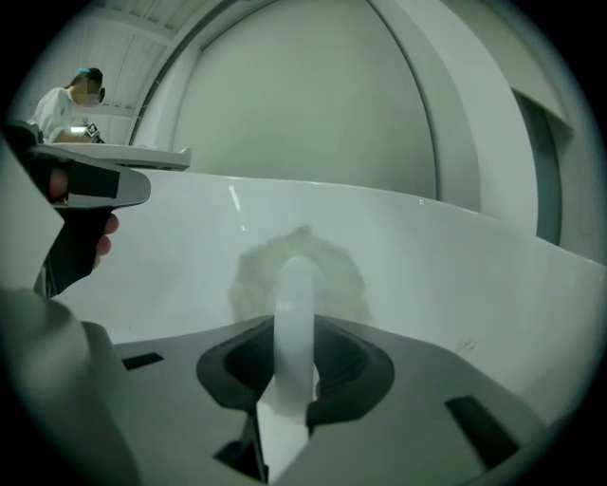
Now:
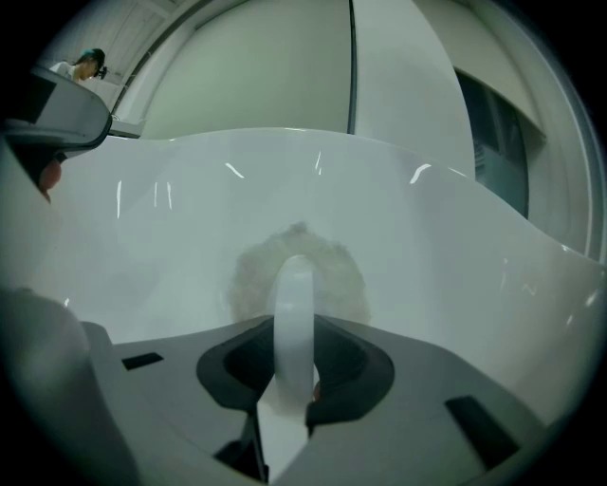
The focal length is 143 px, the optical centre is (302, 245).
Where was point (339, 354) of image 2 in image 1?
on the gripper
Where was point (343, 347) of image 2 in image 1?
on the gripper
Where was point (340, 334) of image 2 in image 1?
on the gripper
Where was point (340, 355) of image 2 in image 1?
on the gripper
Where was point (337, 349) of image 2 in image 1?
on the gripper
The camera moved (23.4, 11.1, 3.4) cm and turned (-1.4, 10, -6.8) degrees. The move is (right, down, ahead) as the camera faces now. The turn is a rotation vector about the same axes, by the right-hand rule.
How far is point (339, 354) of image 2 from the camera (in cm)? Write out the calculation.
In image 1: it moves with the camera, so can't triangulate
Depth by eye: about 7.3 cm
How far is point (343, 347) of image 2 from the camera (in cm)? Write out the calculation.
In image 1: it moves with the camera, so can't triangulate
Depth by eye: about 7.1 cm
